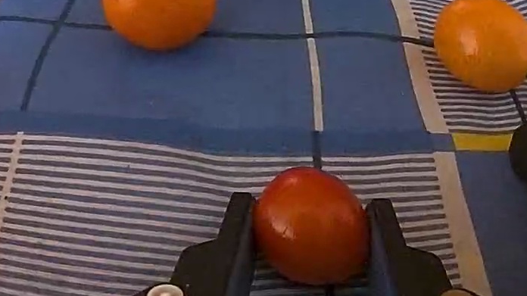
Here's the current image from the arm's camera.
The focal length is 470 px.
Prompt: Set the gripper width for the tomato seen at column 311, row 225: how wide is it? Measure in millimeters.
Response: Approx. 27 mm.

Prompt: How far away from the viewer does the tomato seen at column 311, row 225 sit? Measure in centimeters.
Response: Approx. 10.3 cm.

